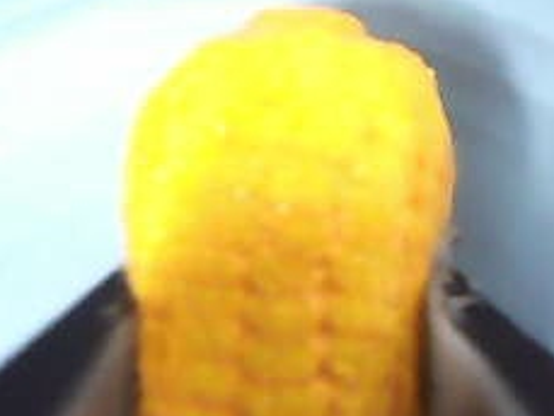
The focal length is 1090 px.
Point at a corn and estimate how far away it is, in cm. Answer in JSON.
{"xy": [289, 185], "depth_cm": 11.6}
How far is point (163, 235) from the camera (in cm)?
11.8
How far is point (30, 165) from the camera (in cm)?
16.4
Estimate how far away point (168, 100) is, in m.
0.13
